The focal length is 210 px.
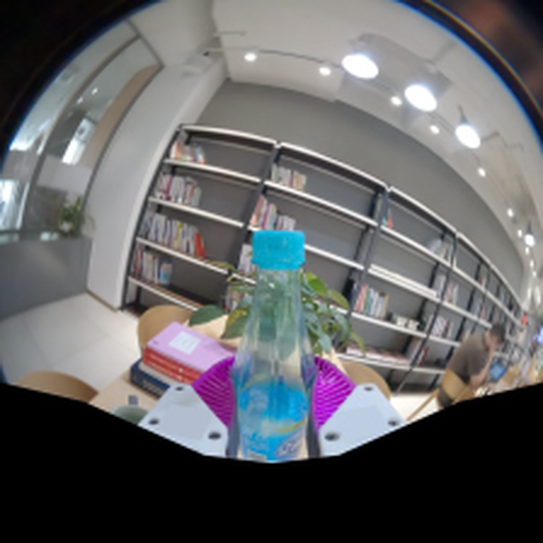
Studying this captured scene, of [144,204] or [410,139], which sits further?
[410,139]

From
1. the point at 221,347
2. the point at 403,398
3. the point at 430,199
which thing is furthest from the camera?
the point at 430,199

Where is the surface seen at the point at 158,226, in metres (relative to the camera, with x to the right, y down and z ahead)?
(-1.129, -0.440, 1.862)

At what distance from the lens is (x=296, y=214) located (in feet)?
6.566

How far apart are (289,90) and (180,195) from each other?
184.5cm

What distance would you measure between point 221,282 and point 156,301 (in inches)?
34.04

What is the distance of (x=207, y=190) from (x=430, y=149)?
297.2 cm

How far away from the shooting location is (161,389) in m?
0.343

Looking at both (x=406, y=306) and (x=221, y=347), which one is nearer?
(x=221, y=347)

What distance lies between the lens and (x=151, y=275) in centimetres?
191.8

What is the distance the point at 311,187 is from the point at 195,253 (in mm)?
1298

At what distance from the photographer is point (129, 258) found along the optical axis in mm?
1806

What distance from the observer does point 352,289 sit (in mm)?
1895

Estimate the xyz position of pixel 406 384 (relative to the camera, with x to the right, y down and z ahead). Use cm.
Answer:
(187.1, 158.7, 218.1)

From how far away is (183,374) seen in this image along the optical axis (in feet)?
1.160

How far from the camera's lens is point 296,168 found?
6.431 feet

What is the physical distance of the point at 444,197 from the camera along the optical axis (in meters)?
1.936

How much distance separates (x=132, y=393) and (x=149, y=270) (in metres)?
1.889

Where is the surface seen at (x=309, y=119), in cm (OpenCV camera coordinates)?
(41.2, -169.2, 190.5)

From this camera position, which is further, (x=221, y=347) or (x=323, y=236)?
(x=323, y=236)

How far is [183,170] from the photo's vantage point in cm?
196.9

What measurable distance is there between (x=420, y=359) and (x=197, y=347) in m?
2.640

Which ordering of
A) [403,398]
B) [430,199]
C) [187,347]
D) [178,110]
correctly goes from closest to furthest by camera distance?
[187,347]
[178,110]
[403,398]
[430,199]
